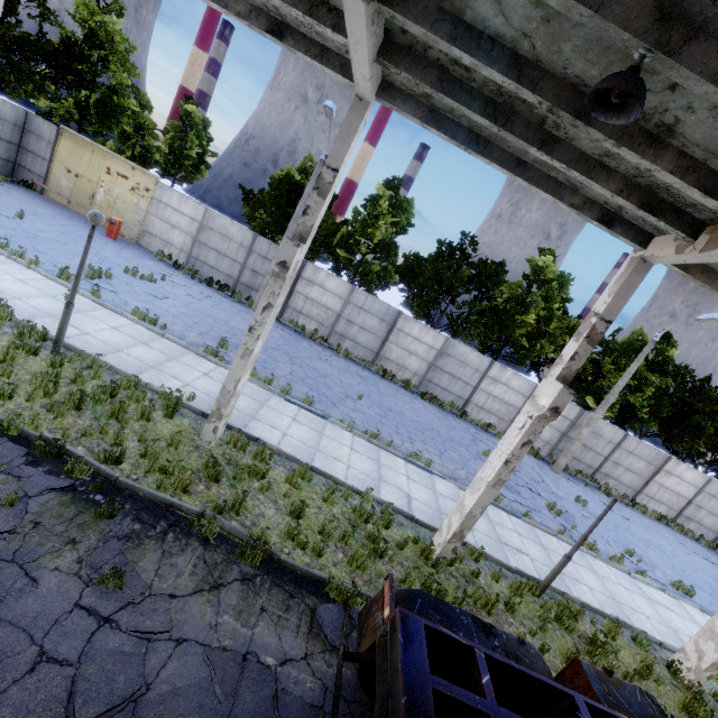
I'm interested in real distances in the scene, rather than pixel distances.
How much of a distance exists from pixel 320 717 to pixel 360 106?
30.2 feet

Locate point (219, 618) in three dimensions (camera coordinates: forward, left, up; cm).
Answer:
(495, 193, -358)

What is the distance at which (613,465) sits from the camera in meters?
21.7

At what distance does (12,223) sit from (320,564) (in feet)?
57.8

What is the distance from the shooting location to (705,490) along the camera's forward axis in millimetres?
21781

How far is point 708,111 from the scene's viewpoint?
3863mm

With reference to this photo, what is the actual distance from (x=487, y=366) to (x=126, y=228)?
22040 mm

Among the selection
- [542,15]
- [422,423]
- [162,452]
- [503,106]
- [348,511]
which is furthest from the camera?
[422,423]

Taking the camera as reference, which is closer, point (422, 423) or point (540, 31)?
point (540, 31)

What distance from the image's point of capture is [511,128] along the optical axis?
5.43 metres

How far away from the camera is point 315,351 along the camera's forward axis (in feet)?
61.3

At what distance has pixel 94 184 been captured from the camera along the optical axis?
65.1 ft

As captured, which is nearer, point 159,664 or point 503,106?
point 159,664

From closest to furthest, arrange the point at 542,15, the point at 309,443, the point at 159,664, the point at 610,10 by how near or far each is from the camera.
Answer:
the point at 610,10 → the point at 542,15 → the point at 159,664 → the point at 309,443

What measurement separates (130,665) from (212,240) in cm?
1970

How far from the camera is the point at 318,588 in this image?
6.13 m

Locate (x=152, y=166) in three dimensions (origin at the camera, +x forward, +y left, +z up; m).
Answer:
(28.05, 16.17, 15.03)

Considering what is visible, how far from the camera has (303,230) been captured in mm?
6953

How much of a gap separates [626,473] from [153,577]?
2570cm

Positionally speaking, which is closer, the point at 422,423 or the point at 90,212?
the point at 90,212

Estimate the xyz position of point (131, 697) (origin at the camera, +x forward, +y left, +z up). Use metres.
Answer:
(3.84, 2.43, -3.62)

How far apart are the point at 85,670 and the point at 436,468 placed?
10776 mm

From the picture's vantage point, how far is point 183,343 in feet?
38.5
